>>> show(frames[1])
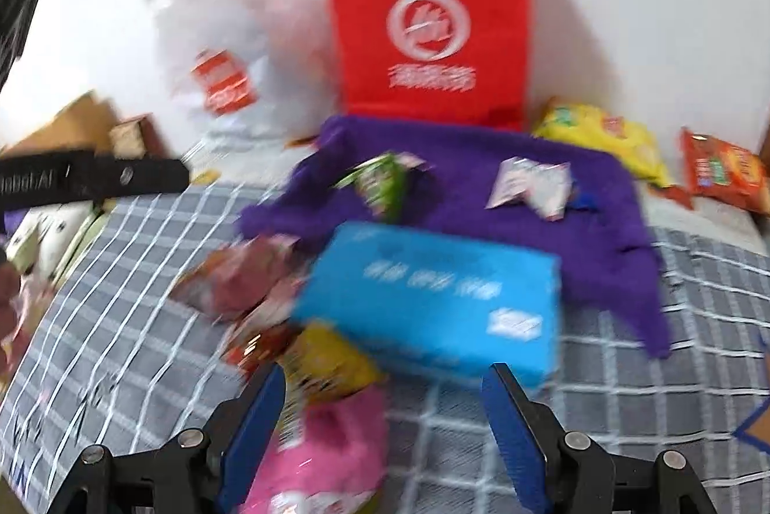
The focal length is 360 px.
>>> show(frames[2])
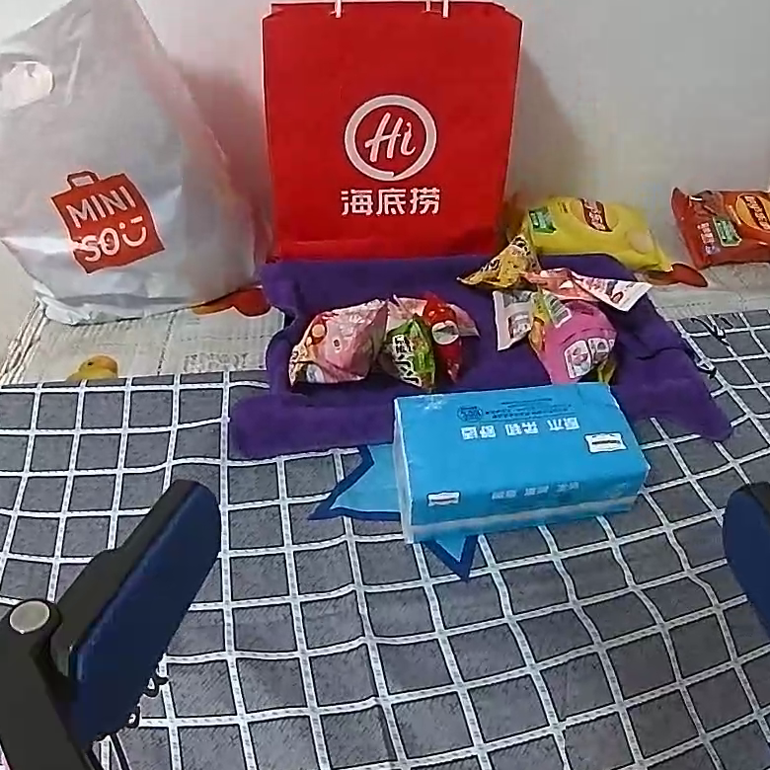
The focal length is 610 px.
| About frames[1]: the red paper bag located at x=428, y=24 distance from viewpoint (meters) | 0.322 |
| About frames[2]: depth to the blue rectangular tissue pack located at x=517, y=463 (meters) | 0.365 |
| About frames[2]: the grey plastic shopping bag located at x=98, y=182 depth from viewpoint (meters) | 0.441 |
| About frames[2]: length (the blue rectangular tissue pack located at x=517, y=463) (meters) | 0.157 |
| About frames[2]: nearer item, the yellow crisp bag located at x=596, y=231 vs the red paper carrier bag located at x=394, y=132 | red paper carrier bag |
